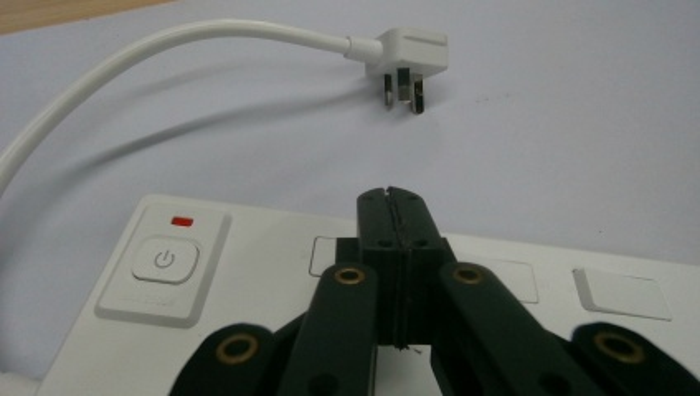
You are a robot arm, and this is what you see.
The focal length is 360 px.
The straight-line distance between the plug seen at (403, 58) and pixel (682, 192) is 15.7 cm.
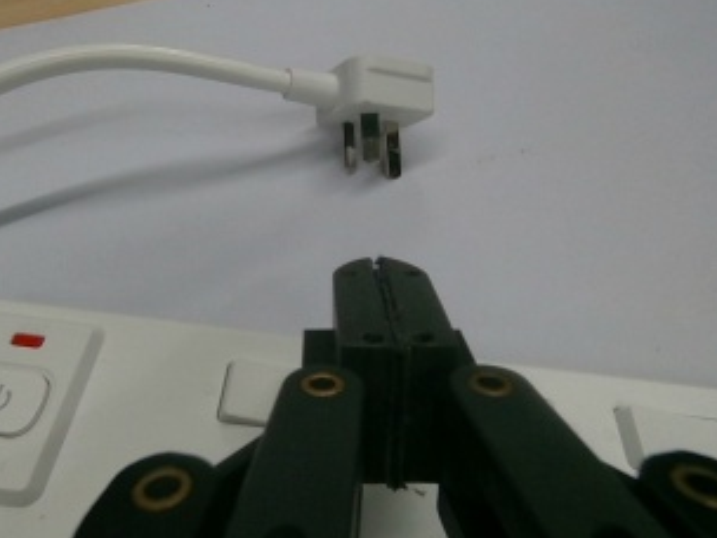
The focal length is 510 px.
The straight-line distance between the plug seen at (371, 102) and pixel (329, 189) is 3.4 cm.
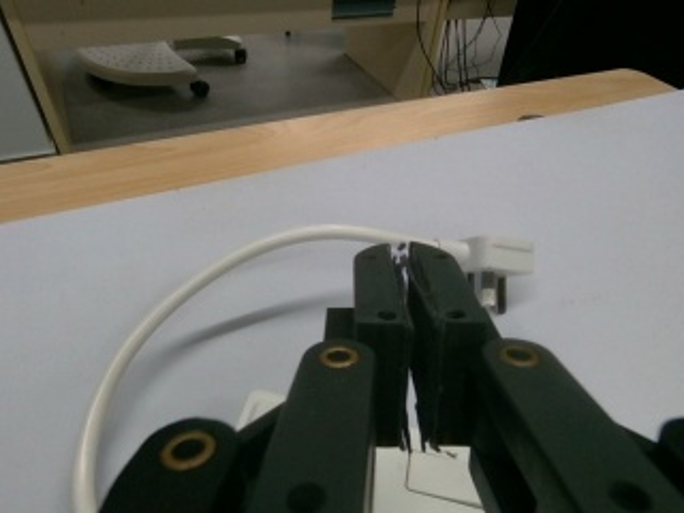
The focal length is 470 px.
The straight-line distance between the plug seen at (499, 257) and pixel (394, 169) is 13.0 cm.
